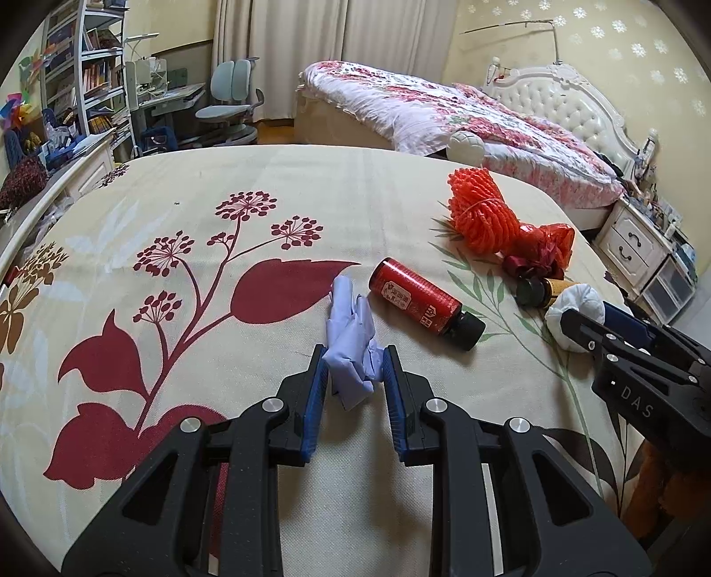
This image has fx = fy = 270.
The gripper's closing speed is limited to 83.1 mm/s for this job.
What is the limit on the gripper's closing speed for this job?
The gripper's closing speed is limited to 83.1 mm/s.

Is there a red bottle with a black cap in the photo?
Yes, there is.

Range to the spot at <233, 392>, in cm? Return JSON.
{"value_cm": 11.8}

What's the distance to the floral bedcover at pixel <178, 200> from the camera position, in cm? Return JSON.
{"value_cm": 22.7}

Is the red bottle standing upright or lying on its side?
The red bottle is lying on its side.

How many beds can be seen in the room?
One

